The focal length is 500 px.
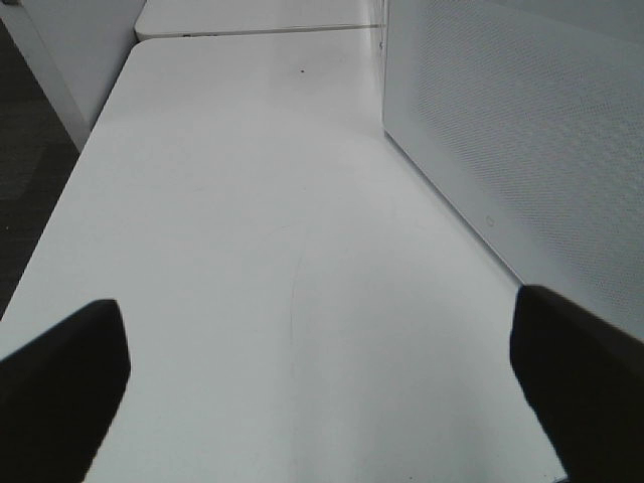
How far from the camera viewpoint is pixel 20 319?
0.423 m

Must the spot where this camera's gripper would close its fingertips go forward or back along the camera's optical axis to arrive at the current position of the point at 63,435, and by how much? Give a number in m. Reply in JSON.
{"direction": "back", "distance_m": 0.026}

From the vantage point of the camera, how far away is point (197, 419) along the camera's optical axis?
35.7cm

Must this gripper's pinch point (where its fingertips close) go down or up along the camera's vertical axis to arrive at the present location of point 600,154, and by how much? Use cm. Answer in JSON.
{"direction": "up", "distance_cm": 6.9}

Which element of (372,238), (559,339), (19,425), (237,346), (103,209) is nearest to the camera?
(19,425)

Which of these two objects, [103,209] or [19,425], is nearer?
[19,425]

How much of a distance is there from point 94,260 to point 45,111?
1757 millimetres

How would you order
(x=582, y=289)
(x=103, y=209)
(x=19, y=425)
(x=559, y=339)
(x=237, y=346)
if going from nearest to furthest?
1. (x=19, y=425)
2. (x=559, y=339)
3. (x=582, y=289)
4. (x=237, y=346)
5. (x=103, y=209)

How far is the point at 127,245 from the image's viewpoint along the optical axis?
0.471 metres

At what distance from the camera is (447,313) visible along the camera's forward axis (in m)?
0.401

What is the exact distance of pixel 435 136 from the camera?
45.8 centimetres

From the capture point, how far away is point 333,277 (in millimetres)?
431

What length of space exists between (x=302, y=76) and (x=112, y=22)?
0.276 m

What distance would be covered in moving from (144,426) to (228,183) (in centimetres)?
24.8

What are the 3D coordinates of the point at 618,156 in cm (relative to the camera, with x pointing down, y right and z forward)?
(-3.5, 16.5, 27.7)

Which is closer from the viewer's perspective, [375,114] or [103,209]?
[103,209]

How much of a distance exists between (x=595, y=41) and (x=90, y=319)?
27.7 cm

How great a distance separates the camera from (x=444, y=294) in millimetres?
412

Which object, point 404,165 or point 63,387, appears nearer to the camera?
point 63,387

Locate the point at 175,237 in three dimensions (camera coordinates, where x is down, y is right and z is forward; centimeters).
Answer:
(1.8, -13.7, 47.3)

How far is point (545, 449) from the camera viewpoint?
0.329 metres

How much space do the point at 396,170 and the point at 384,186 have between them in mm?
27

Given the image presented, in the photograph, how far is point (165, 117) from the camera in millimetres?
606

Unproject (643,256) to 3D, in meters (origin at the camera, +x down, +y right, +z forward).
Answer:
(0.021, 0.184, 0.285)

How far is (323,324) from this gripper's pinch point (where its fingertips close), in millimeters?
285

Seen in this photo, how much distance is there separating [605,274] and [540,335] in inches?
9.80

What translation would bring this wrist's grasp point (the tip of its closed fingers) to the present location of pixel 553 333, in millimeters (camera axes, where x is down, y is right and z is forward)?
(-8, 48, -18)
